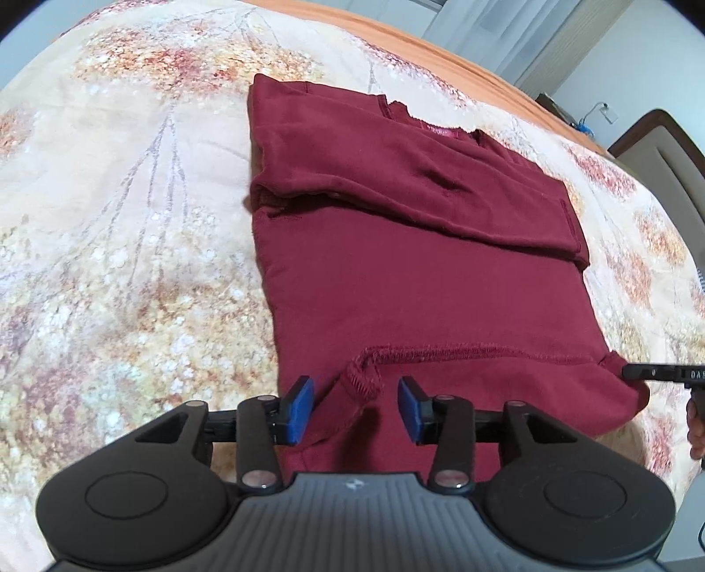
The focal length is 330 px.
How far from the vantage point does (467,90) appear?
0.826m

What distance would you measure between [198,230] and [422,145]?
0.249 m

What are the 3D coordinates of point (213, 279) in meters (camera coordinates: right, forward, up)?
(-0.090, 0.193, 0.016)

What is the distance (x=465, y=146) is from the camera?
0.358 meters

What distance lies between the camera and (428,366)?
0.670 feet

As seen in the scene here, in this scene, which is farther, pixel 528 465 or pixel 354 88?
pixel 354 88

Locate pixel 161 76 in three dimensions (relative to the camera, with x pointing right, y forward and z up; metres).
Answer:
(-0.194, 0.224, 0.229)

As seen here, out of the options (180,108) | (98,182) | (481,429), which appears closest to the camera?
(481,429)

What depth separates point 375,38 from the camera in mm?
787

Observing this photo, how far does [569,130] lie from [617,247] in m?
1.157

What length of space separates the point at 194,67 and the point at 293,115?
0.135 metres

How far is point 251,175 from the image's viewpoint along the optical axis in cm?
23.4

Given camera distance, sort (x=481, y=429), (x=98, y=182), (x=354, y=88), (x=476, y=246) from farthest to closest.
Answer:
(x=354, y=88), (x=476, y=246), (x=98, y=182), (x=481, y=429)

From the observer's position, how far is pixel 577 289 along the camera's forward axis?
35.4 centimetres

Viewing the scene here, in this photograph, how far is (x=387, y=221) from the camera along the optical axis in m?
0.269

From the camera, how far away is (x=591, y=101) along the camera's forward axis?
160.8cm

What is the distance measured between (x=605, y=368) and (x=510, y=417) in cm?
30.5

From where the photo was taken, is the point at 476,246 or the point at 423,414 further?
the point at 476,246

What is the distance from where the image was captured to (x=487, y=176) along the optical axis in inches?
13.84

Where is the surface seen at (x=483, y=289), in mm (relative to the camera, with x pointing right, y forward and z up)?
(116, 281, 14)

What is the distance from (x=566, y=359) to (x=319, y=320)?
0.250 m

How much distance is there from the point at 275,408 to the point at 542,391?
0.690 feet

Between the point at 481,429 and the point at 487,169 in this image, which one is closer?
the point at 481,429
